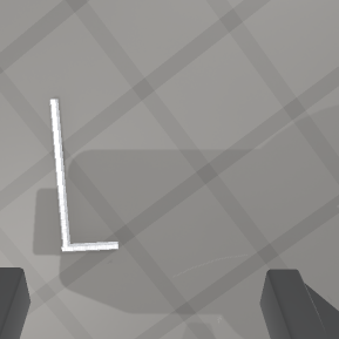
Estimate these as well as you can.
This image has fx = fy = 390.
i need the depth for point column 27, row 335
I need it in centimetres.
15.2 centimetres
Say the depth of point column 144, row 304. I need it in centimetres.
15.3 centimetres
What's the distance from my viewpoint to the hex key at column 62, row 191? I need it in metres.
0.141 metres
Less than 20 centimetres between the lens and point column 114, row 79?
yes
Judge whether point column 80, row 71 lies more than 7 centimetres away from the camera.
yes
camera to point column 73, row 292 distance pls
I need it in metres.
0.150 metres
